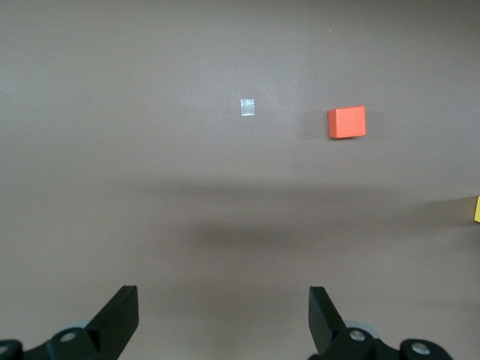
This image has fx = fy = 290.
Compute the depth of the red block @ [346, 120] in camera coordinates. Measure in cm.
around 48.1 centimeters
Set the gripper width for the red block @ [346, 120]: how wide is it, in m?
around 0.059 meters
